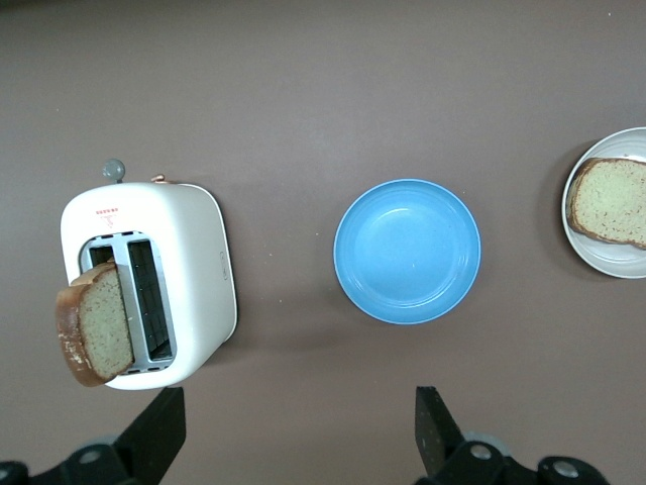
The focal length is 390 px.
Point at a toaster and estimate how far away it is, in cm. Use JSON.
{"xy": [159, 227], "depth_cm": 39.9}
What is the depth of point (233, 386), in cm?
58.4
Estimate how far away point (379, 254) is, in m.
0.548
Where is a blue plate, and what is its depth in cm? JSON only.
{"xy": [407, 243], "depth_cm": 54.5}
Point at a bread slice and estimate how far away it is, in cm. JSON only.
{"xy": [91, 312], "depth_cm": 35.8}
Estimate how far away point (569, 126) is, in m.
0.526
